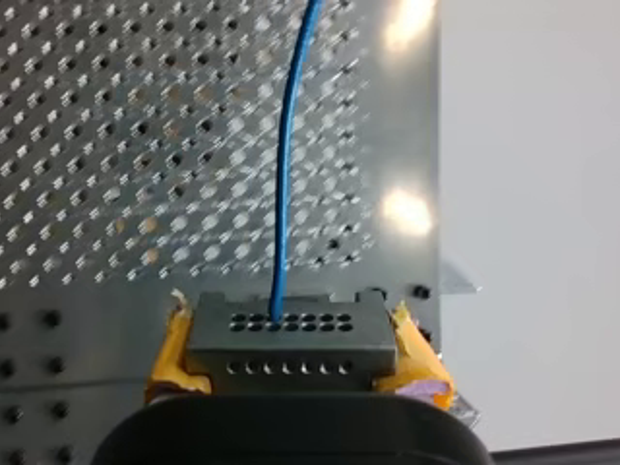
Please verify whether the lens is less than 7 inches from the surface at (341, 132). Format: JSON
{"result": false}
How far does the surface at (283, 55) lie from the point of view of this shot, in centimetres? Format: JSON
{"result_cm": 36.8}
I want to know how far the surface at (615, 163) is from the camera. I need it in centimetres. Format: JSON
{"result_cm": 43.4}
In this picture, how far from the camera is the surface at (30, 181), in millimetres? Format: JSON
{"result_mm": 358}
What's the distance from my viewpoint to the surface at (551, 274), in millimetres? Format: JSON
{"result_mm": 432}
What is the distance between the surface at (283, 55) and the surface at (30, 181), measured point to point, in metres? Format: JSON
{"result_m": 0.177}
